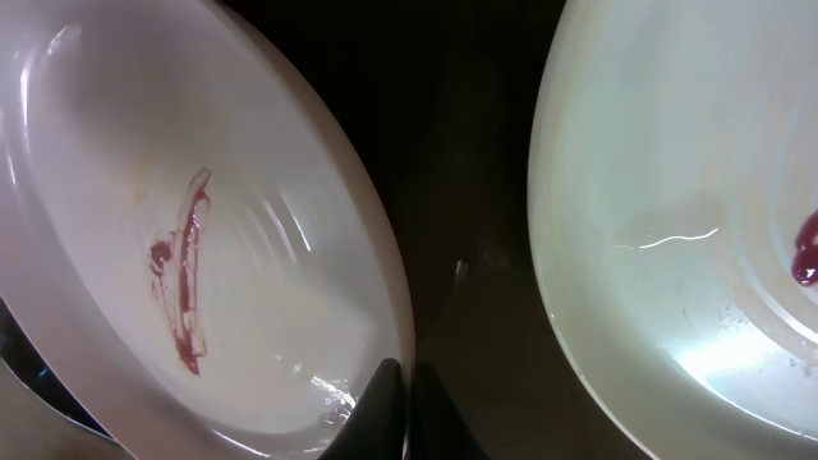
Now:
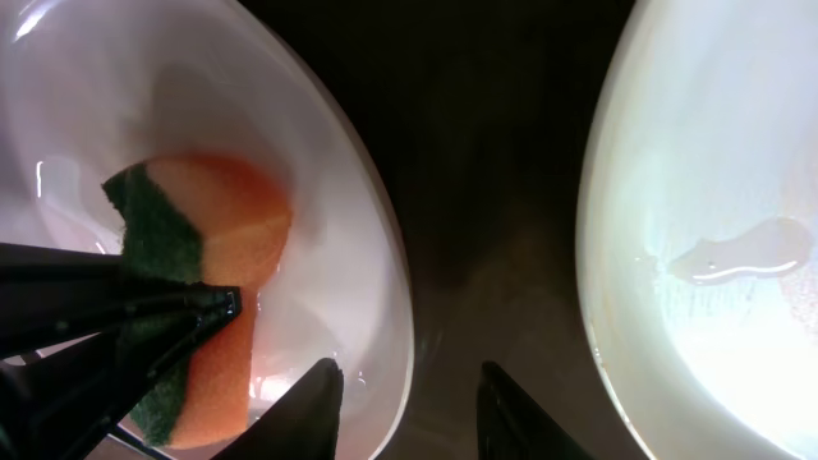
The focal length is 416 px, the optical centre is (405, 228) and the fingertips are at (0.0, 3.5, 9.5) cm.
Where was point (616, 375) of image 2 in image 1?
[568, 332]
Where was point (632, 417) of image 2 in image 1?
[587, 374]
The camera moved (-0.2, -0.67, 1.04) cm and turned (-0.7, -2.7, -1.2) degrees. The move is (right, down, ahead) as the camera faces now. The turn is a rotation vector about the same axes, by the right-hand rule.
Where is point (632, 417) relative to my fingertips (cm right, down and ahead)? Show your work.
Match in image 1: (587, 374)
Lens distortion: small
Without the rotation = (587, 374) rotated by (0.7, 2.7, 1.2) degrees = (607, 375)
Disparity in y = 375 - 417 = -42 px
Pixels from centre = 375 - 228 = 147 px
Depth = (focal length * move down - pixels from centre * move ahead) / disparity = (416 * (-0.67) - 147 * 1.04) / (-42) = (-278.72 - 152.88) / (-42) = -431.6 / (-42) = 10.3 cm
Right of the camera = (x - centre x) * depth / focal length = (632 - 405) * 10.3 / 416 = 5.6 cm
Down from the camera = (y - centre y) * depth / focal length = (417 - 228) * 10.3 / 416 = 4.7 cm
From the fingertips = (right, down, depth) - fingertips = (5.6, 4.7, 10.3) - (0.0, 3.5, 9.5) = (5.6, 1.2, 0.8) cm
If I closed now, would that point be between the fingertips? no
